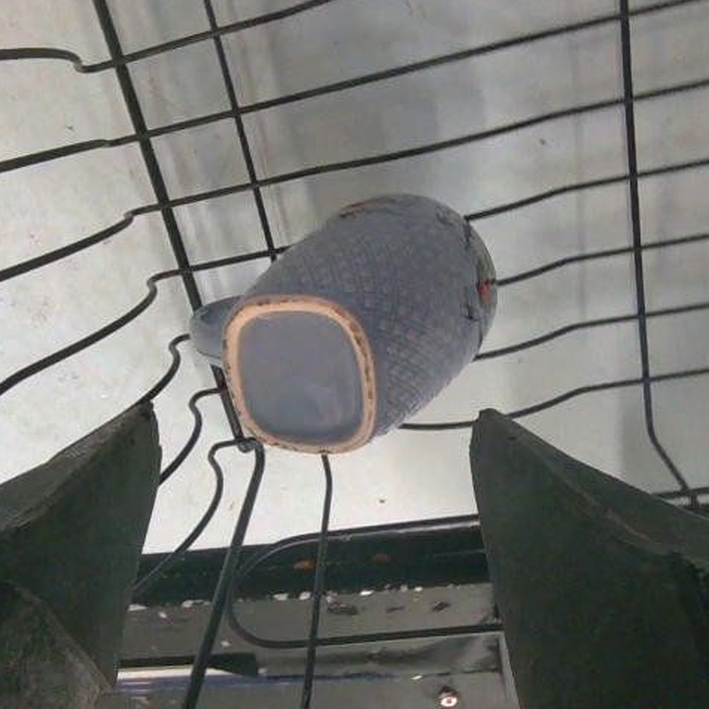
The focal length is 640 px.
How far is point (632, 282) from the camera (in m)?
0.259
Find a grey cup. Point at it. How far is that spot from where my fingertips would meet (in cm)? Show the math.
Where the fingertips would meet: pixel (314, 424), depth ≈ 14.9 cm
Grey cup: pixel (349, 335), depth ≈ 15.0 cm
Forward = object depth − fingertip depth = 15.0 − 14.9 = 0.1 cm
Right of the fingertips ≈ 0.8 cm
Down from the fingertips ≈ -2.1 cm
Distance = √(forward² + right² + down²) = √(0.1² + 0.8² + (-2.1)²) = 2.2 cm
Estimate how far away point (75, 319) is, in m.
0.293
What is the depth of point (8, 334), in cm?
30.0
